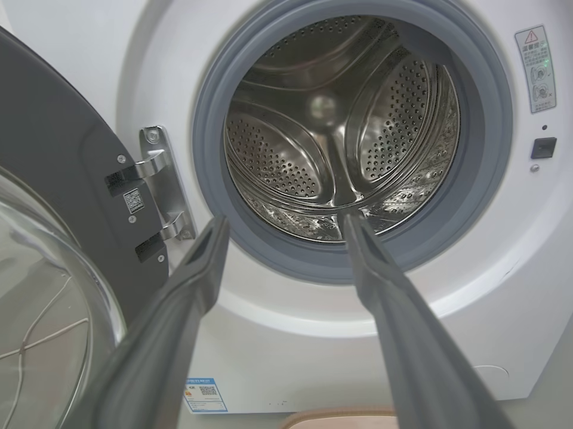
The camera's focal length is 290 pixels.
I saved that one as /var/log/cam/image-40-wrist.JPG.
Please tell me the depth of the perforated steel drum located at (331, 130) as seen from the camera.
27.3in
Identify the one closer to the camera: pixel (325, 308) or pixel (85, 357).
pixel (85, 357)
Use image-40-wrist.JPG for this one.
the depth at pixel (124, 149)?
10.7in
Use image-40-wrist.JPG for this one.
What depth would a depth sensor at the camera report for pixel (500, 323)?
16.0in
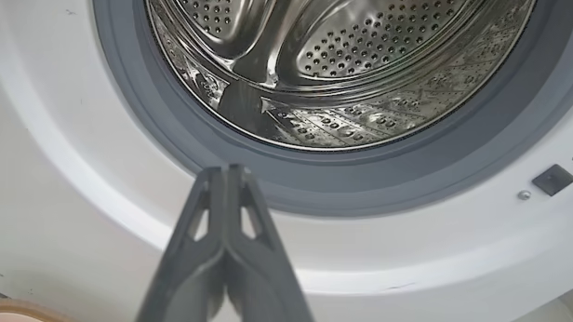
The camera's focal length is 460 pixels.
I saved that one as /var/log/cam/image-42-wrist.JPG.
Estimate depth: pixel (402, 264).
17.3in
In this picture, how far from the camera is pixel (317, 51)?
29.1in
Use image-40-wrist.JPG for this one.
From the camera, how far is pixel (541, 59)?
10.3in
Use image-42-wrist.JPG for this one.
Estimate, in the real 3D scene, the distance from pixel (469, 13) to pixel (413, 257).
17.2in
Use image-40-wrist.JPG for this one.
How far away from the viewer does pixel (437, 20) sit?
9.8in
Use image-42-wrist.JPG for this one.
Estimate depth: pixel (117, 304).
19.0in
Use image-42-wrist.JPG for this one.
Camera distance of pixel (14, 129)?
13.9in
